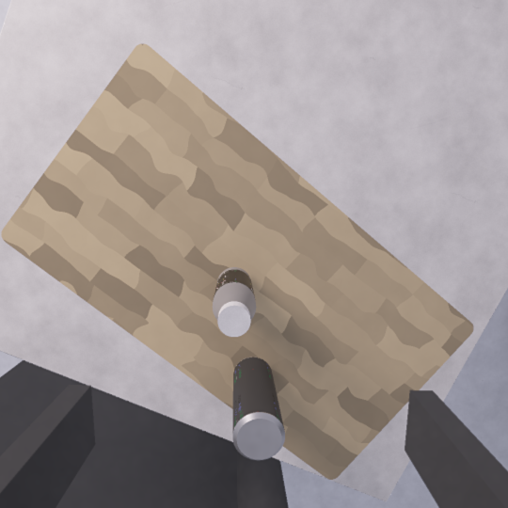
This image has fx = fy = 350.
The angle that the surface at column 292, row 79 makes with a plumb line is 90 degrees.
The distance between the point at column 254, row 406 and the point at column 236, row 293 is 4.7 in.
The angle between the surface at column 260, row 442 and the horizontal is 0 degrees.
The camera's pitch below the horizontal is 81 degrees.
